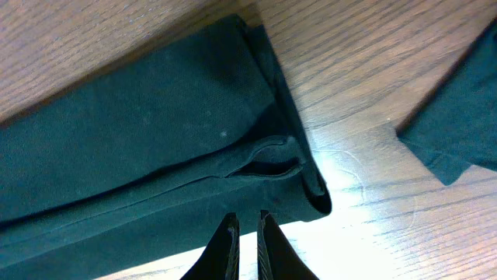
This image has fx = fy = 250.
gripper approach offset of the dark fabric near (168, 147) (cm) ... 8
L/R of the dark fabric near (168, 147) w.r.t. gripper ... left
